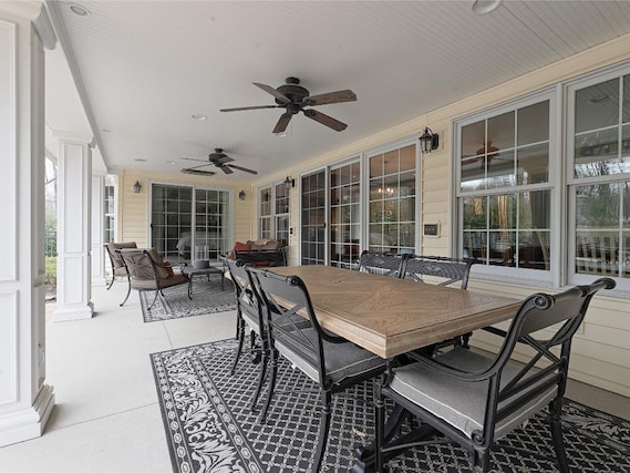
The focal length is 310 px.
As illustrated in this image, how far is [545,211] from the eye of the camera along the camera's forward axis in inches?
111

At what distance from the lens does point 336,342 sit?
62.0 inches

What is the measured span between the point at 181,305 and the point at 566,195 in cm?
516

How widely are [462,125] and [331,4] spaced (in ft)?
7.17

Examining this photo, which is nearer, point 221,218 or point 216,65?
point 216,65

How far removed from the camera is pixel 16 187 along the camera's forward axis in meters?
1.85

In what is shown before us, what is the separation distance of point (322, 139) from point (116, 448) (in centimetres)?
446

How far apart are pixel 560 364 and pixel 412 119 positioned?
3.45 meters

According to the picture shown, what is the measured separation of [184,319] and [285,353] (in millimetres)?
2831

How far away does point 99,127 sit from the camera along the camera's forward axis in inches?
187

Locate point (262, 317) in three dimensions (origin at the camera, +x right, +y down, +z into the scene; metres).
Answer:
(-0.33, 0.52, 2.03)

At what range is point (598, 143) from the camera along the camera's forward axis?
247cm

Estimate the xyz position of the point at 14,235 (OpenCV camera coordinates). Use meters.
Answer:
(-1.69, -0.01, 1.85)

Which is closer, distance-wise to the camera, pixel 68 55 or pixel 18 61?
pixel 18 61

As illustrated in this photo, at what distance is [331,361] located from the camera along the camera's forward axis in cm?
160

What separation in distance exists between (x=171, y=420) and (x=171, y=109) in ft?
11.4

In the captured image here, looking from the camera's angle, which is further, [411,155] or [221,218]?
[221,218]

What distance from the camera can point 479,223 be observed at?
3.41 m

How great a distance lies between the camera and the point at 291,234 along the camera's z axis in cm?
717

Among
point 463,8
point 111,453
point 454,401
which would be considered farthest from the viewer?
point 463,8

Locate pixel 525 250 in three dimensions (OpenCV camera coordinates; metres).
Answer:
(2.10, 0.14, 2.98)

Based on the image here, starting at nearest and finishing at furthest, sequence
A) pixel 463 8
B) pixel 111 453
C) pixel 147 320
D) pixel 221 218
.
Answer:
pixel 111 453
pixel 463 8
pixel 147 320
pixel 221 218

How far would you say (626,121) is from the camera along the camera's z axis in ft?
7.66
